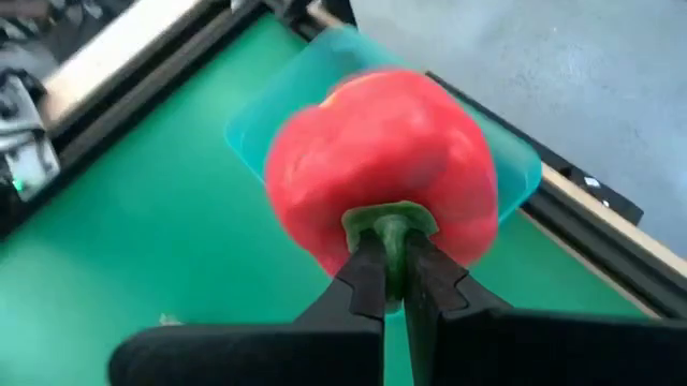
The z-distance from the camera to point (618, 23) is 110.4 cm.
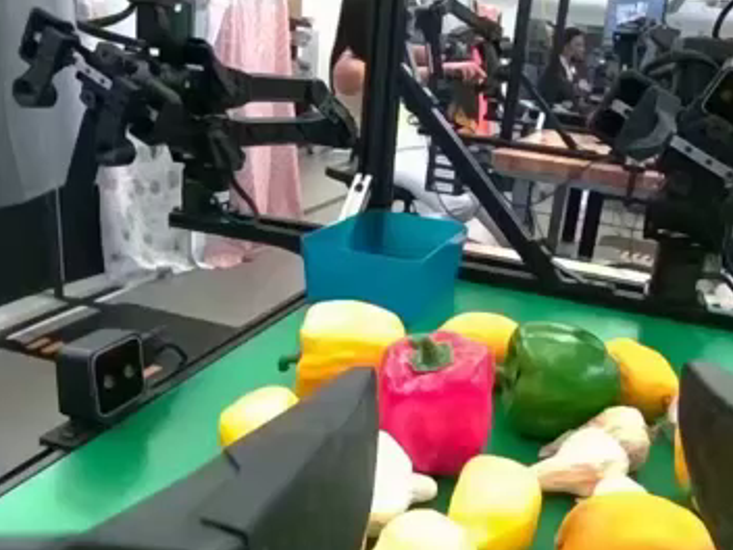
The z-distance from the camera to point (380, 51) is 75.6 cm.
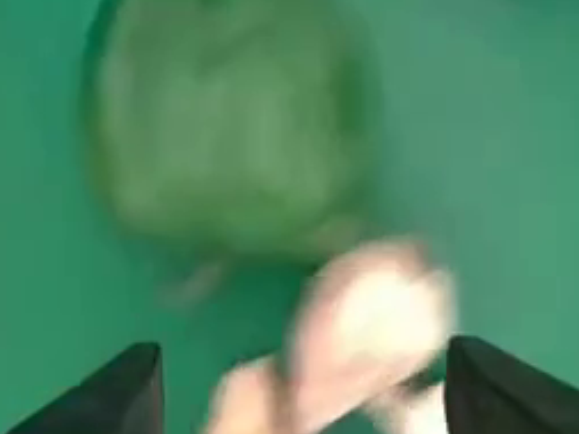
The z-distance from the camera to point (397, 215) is 23.8 cm.
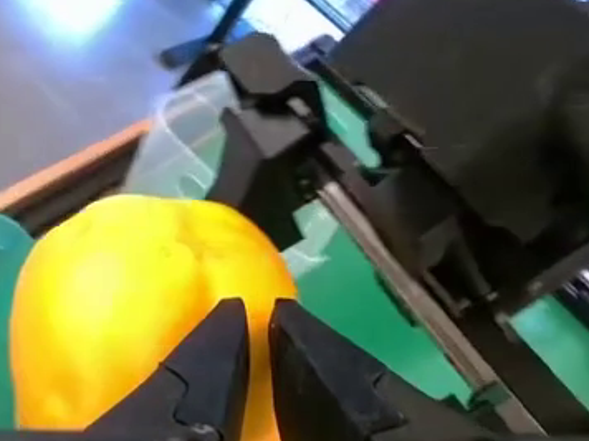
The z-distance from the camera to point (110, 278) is 10.3 cm.
